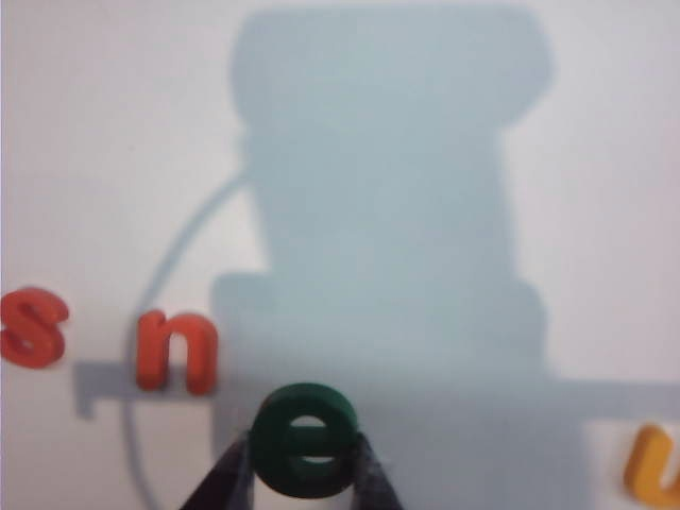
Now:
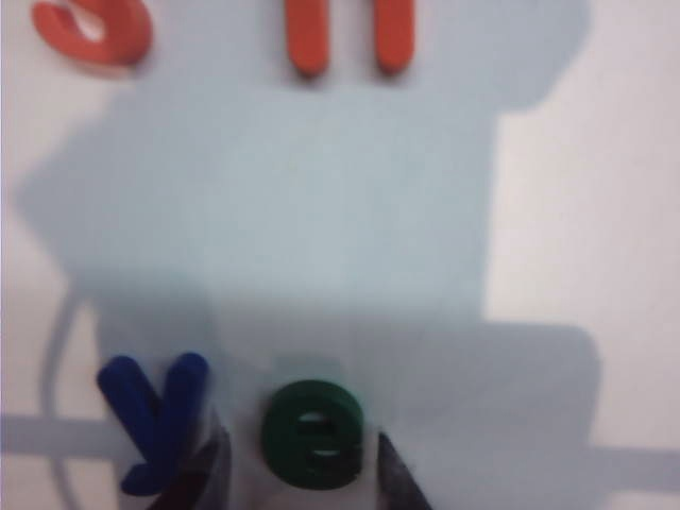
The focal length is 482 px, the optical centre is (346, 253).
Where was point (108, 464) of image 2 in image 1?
out of view
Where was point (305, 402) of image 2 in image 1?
moved
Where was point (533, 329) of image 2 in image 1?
out of view
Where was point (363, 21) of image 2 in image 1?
[184, 360]
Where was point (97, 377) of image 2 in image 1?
out of view
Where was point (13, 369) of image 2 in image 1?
out of view
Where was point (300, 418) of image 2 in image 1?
moved
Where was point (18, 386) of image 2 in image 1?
out of view
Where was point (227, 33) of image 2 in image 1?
[104, 353]
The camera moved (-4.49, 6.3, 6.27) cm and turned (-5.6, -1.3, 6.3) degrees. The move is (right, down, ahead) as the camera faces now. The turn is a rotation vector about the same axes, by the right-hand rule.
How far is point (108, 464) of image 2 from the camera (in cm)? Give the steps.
In image 1: out of view, so can't triangulate
Depth by eye ≈ 11.4 cm
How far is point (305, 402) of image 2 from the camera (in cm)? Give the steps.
In image 1: it moved, so can't triangulate
Depth by eye ≈ 9.7 cm
